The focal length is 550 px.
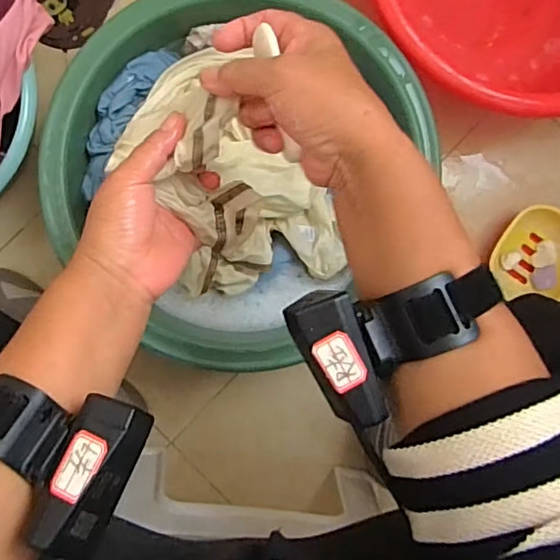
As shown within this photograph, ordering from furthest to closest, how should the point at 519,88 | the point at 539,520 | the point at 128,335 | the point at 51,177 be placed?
the point at 519,88 > the point at 51,177 > the point at 128,335 > the point at 539,520

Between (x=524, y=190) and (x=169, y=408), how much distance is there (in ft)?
1.649

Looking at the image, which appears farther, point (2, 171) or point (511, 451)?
point (2, 171)

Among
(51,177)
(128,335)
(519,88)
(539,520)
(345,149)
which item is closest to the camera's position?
(539,520)

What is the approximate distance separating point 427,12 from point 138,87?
0.384 metres

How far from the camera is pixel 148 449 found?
24.86 inches

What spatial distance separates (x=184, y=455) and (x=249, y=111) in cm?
45.4

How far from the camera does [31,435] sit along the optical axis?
0.272 m

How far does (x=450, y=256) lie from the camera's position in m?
0.281

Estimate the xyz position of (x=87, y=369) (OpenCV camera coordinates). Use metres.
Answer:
(-0.107, 0.047, 0.303)

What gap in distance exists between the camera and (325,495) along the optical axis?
0.659 m

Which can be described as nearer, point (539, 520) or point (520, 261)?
point (539, 520)

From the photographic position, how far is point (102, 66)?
501 mm

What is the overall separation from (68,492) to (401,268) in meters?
0.188

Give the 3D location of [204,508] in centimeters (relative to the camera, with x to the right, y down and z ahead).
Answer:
(-7.6, 21.6, 56.0)

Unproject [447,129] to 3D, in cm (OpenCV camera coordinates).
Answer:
(20.4, -18.9, 67.0)

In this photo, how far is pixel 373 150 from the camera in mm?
277

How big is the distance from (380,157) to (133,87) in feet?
1.165

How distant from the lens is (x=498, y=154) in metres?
0.691

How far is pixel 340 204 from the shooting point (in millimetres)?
310

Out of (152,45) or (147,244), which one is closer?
(147,244)

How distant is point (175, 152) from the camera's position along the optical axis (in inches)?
13.52

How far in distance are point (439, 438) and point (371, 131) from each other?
15.3cm
